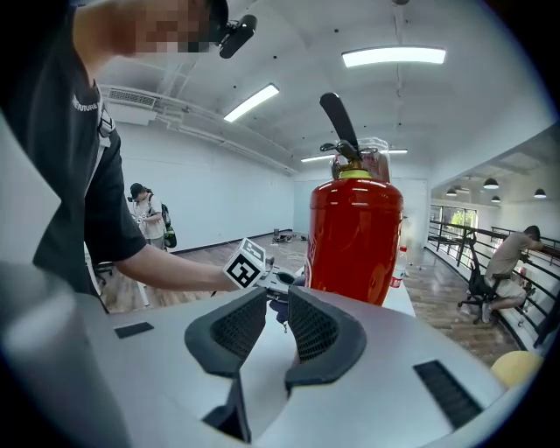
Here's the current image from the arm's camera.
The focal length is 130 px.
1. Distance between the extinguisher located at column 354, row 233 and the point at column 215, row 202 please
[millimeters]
3773 millimeters
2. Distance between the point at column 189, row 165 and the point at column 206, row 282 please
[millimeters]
3495 millimeters
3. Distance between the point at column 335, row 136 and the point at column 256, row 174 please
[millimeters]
3051 millimeters
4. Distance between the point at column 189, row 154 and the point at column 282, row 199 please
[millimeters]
3775 millimeters
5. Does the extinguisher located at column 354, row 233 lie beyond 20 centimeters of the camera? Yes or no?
No
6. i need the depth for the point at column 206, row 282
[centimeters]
27.1 centimeters
